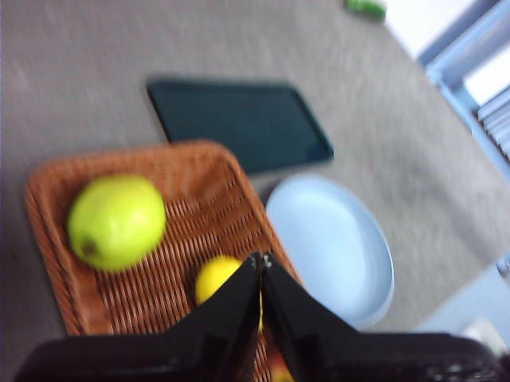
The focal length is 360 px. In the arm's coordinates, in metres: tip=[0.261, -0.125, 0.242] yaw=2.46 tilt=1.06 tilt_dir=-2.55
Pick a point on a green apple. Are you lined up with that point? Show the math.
Green apple: pixel (115, 220)
Where the gripper would land if lowered straight down: (131, 373)
Gap right in the picture ≈ -0.047 m
Gap up in the picture ≈ 0.091 m
Picture right, in the arm's axes = (cos(yaw), sin(yaw)) = (cos(2.46), sin(2.46)) = (-0.777, 0.630)
Picture up, in the arm's axes = (-sin(yaw), cos(yaw)) = (-0.630, -0.777)
Move = gap right × picture right + gap up × picture up = -0.047 × (-0.777, 0.630) + 0.091 × (-0.630, -0.777) = (-0.021, -0.100) m
Target = tip + move = (0.261, -0.125) + (-0.021, -0.100) = (0.240, -0.225) m
Length of the move = √((-0.021)² + (-0.100)²) = 0.102 m
Lined up (within 0.02 m)? 0.102 ≥ 0.02, so no
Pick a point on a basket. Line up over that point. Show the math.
Basket: pixel (217, 216)
Where the gripper would land if lowered straight down: (131, 373)
Gap right in the picture ≈ 0.055 m
Gap up in the picture ≈ 0.157 m
Picture right, in the arm's axes = (cos(yaw), sin(yaw)) = (cos(2.46), sin(2.46)) = (-0.777, 0.630)
Picture up, in the arm's axes = (-sin(yaw), cos(yaw)) = (-0.630, -0.777)
Move = gap right × picture right + gap up × picture up = 0.055 × (-0.777, 0.630) + 0.157 × (-0.630, -0.777) = (-0.142, -0.087) m
Target = tip + move = (0.261, -0.125) + (-0.142, -0.087) = (0.119, -0.212) m
Length of the move = √((-0.142)² + (-0.087)²) = 0.167 m
Lined up before the move (within 0.02 m)? 0.167 ≥ 0.02, so no
